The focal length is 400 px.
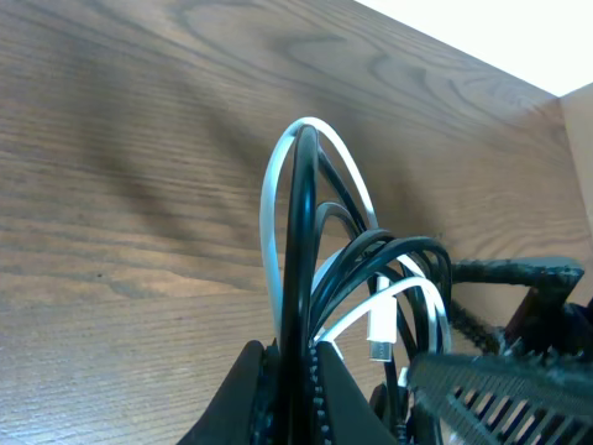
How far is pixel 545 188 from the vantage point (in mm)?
699

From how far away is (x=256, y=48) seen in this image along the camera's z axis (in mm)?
393

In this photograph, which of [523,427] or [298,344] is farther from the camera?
[523,427]

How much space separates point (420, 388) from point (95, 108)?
28.4cm

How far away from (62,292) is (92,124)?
0.399ft

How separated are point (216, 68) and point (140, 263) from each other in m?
0.189

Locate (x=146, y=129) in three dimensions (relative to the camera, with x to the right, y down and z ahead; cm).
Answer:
(-11.8, -7.3, 31.2)

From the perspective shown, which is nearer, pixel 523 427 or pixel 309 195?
pixel 309 195

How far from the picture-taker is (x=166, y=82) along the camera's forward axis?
1.083ft

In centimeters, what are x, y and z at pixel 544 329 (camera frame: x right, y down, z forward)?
(12.1, 5.2, 19.6)

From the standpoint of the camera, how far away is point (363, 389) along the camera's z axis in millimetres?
382

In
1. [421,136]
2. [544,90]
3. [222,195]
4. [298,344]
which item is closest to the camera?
[298,344]

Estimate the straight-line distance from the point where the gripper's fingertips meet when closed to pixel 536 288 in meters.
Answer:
0.154

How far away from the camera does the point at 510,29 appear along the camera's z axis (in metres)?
0.595

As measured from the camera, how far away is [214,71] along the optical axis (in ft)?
1.180

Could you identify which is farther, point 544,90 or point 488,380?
point 544,90

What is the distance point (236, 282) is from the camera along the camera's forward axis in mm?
329

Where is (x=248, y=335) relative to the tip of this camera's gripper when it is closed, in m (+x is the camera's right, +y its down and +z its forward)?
(-0.036, 0.058, 0.230)

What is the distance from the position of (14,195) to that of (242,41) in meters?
0.244

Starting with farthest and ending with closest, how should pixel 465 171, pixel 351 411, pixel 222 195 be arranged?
1. pixel 465 171
2. pixel 222 195
3. pixel 351 411

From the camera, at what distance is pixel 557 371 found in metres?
0.126

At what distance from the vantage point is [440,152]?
0.538 m

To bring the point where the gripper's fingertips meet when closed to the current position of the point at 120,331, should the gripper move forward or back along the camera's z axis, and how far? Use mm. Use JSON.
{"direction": "forward", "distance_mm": 176}

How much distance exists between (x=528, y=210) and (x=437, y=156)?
227 mm

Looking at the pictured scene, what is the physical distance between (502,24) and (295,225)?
0.636 meters

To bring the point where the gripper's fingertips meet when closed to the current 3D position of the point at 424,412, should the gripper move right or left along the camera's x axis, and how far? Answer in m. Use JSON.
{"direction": "right", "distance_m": 0.048}

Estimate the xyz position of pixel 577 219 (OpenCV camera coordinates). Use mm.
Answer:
(524, -6, 750)
